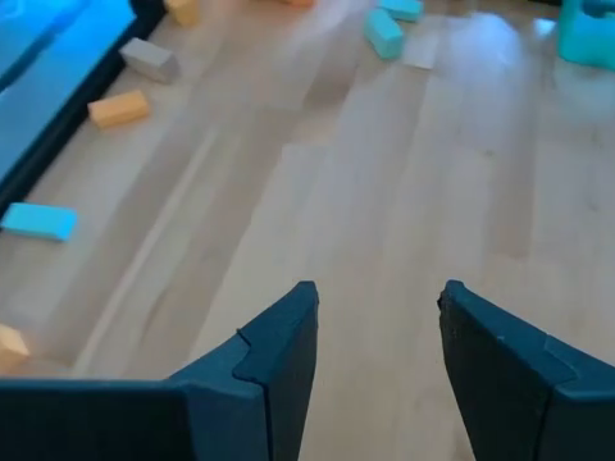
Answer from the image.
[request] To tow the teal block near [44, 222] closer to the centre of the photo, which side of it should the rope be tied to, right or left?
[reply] Right.
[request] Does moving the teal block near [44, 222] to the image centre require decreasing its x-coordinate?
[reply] No.
